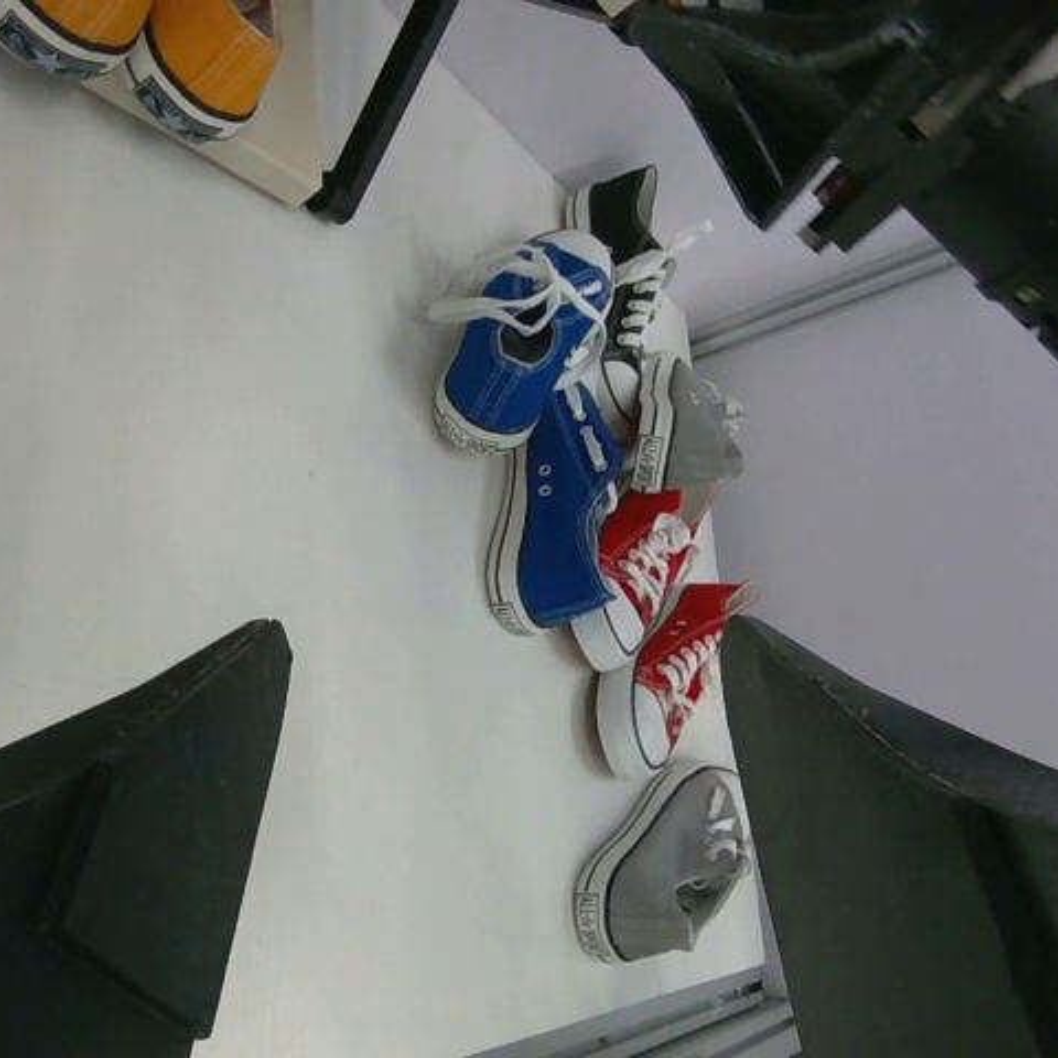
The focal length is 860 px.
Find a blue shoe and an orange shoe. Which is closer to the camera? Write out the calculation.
Blue shoe: pixel (536, 320), depth ≈ 55.4 cm
Orange shoe: pixel (203, 60), depth ≈ 36.9 cm
Compare the depths: 36.9 < 55.4
Closer to the camera: orange shoe
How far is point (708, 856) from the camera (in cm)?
61.7
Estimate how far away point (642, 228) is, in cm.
76.1
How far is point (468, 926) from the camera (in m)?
0.484
